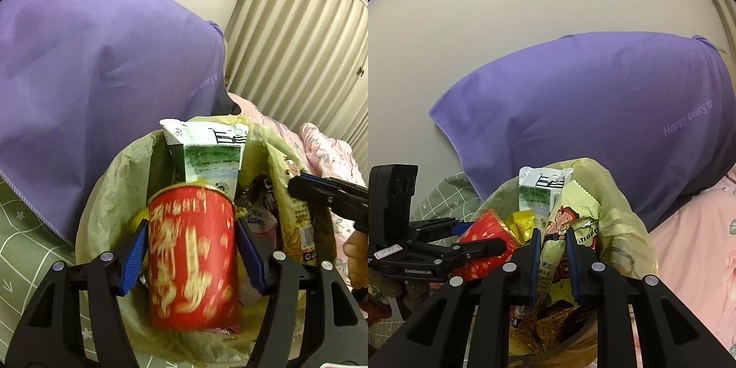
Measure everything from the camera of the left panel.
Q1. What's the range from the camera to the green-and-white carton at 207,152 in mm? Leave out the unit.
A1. 139

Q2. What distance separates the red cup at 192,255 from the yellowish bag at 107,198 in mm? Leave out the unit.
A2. 68

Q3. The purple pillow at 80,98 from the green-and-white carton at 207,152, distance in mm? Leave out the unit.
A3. 130

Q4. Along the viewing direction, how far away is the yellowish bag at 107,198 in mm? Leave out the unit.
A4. 111

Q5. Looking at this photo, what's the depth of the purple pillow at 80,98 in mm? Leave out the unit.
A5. 128

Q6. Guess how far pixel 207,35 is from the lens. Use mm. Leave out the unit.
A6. 431

